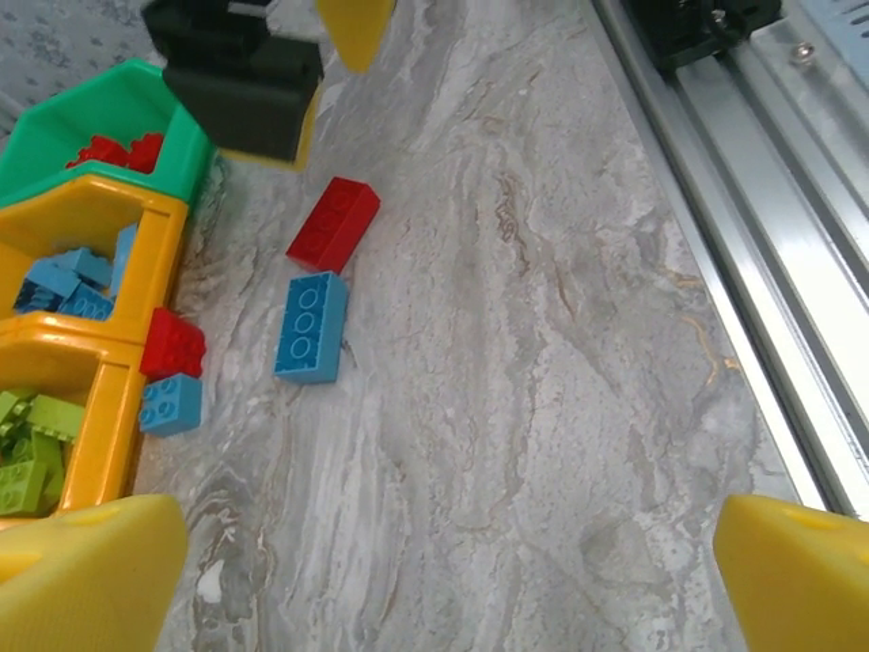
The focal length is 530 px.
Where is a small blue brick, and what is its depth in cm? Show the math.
Location: (169, 402)
Opposite edges: (143, 406), (201, 406)
Size in the image = 201 − 143 = 58 px
Real size ≈ 3.6 cm
Distance from the camera = focal length × real size ÷ size in the image = 530 × 3.6 ÷ 58 = 32.9 cm
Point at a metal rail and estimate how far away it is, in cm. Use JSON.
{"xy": [761, 163], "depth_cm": 27.1}
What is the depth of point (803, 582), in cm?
7.2
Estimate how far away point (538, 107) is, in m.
0.34
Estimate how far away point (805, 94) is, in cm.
27.6
